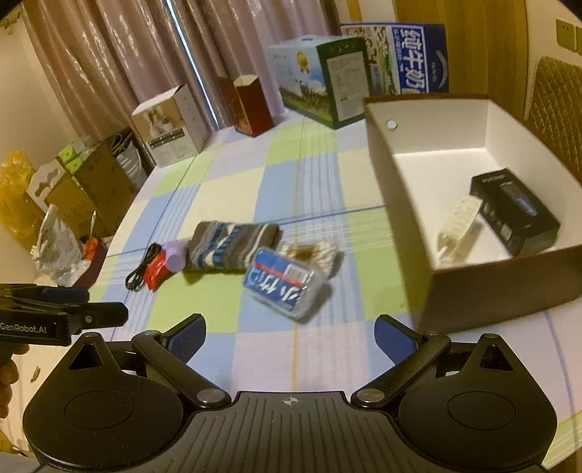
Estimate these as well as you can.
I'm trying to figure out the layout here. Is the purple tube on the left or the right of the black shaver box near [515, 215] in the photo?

left

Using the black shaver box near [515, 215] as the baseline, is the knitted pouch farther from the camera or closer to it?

farther

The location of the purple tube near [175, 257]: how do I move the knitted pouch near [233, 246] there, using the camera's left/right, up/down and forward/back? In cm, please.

7.7 to the left; 1.5 down; 2.0 back

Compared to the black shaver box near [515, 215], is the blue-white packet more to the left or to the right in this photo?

left

